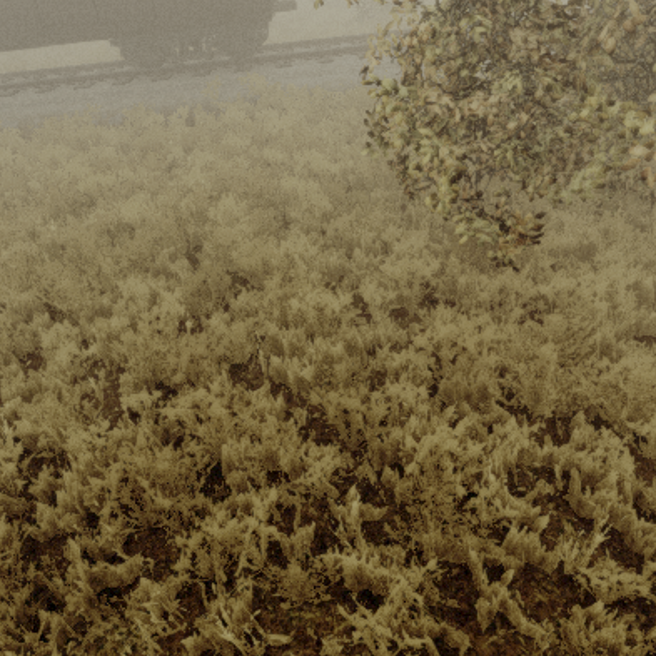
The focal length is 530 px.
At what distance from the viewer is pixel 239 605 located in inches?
127

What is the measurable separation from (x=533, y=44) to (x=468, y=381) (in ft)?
10.4

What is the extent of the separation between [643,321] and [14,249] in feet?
24.2

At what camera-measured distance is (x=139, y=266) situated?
21.7 ft

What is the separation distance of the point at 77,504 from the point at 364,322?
3.19 m

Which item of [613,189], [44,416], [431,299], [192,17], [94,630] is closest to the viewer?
[94,630]

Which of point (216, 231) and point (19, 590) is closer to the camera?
point (19, 590)

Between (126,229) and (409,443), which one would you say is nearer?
(409,443)

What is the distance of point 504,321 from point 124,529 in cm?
392

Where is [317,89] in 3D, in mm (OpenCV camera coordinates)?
(-240, -4950, 10878)

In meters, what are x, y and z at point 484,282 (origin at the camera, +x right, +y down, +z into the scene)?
(1.53, -0.46, 5.43)

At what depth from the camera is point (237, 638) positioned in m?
3.33

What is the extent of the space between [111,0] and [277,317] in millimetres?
10220

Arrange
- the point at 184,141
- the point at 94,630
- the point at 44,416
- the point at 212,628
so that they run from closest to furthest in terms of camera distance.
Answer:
the point at 212,628, the point at 94,630, the point at 44,416, the point at 184,141

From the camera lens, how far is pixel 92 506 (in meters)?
3.96

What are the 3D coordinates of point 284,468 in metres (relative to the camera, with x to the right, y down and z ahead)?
(-0.34, 1.04, 4.01)

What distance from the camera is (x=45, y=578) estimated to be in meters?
3.41

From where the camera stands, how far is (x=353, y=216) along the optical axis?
6.77m

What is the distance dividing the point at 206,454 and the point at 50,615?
153 cm

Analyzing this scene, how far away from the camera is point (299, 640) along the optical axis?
3395mm

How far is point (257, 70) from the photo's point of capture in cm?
1292

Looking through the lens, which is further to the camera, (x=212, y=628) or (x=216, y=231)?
(x=216, y=231)

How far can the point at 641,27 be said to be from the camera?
5.61 m
